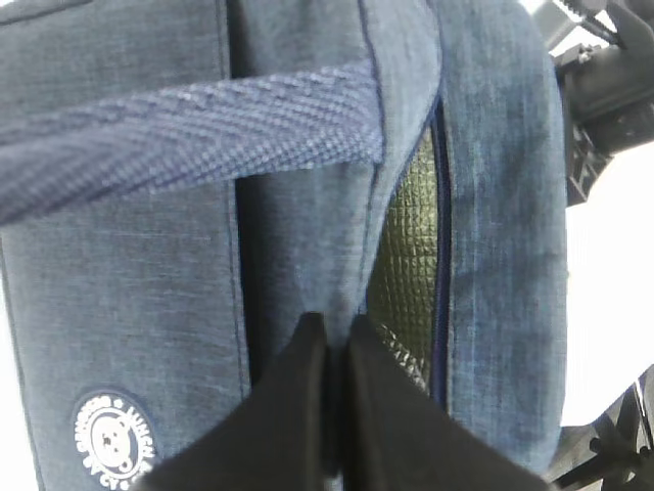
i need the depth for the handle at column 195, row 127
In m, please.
0.108
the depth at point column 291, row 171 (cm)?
11.8
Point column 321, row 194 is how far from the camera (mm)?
115
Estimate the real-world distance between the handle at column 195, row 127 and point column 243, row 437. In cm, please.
6.6
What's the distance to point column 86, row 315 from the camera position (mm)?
140
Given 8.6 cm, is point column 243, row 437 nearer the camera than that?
Yes.
